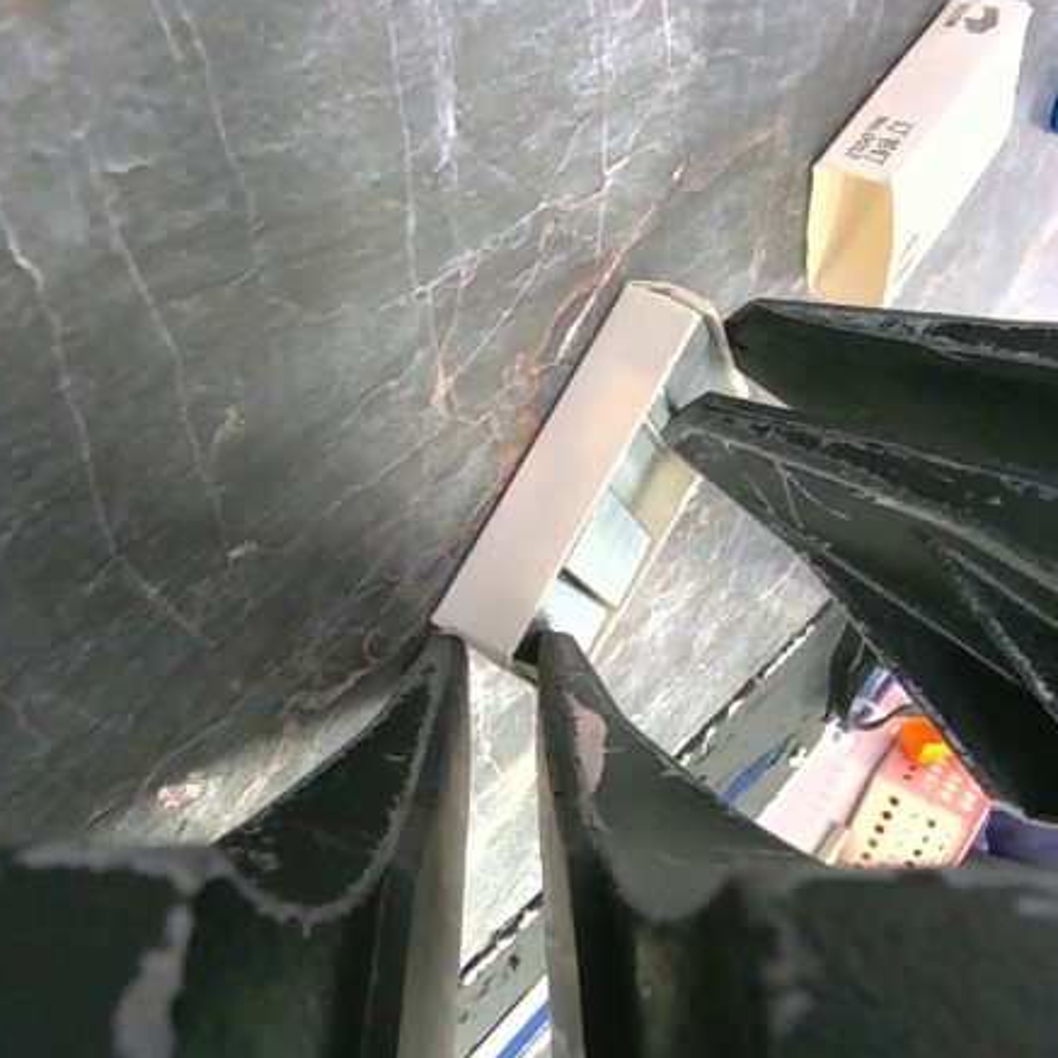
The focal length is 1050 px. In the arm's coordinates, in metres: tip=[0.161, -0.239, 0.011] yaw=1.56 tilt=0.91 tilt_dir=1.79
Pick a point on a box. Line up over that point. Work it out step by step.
Box: pixel (899, 168)
Spot straight below the gripper: (460, 631)
Error right in the image ≈ 0.096 m
Error up in the image ≈ 0.043 m
Image right, in the arm's axes = (cos(yaw), sin(yaw)) = (cos(1.56), sin(1.56)) = (0.011, 1.000)
Image up, in the arm's axes = (-sin(yaw), cos(yaw)) = (-1.000, 0.011)
Move = error right * image right + error up * image up = 0.096 * (0.011, 1.000) + 0.043 * (-1.000, 0.011) = (-0.042, 0.096) m
Target = tip + move = (0.161, -0.239) + (-0.042, 0.096) = (0.119, -0.143) m
Distance to move = sqrt((-0.042)^2 + 0.096^2) = 0.105 m
Lined up to begin with (within 0.02 m)? 0.105 >= 0.02, so no
